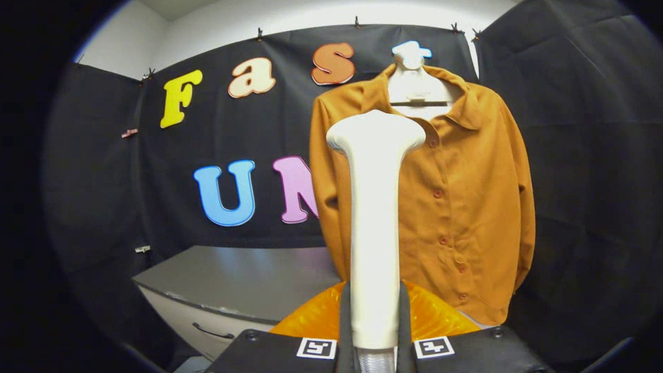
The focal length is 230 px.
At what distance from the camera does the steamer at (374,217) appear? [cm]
13.7 cm
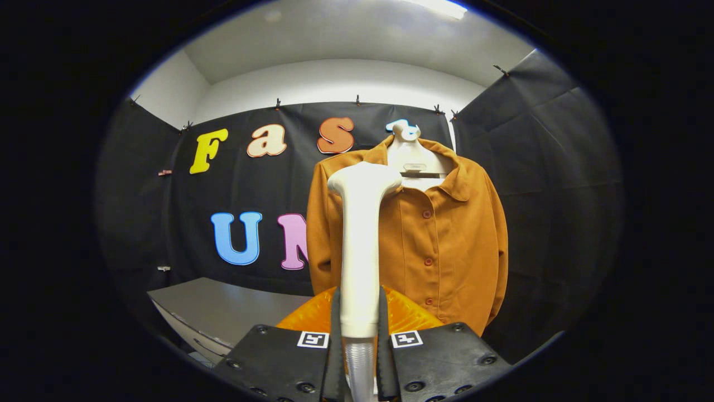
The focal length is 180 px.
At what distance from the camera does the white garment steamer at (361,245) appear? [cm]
13.6 cm
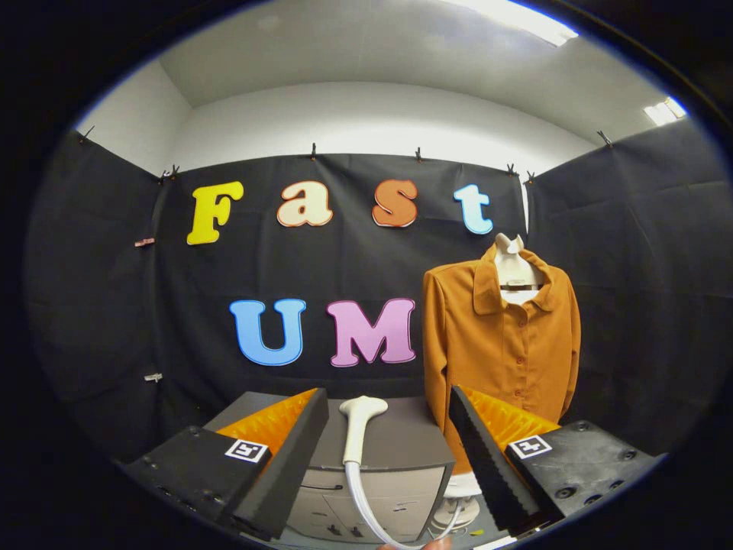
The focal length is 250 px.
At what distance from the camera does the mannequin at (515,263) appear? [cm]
52.0 cm
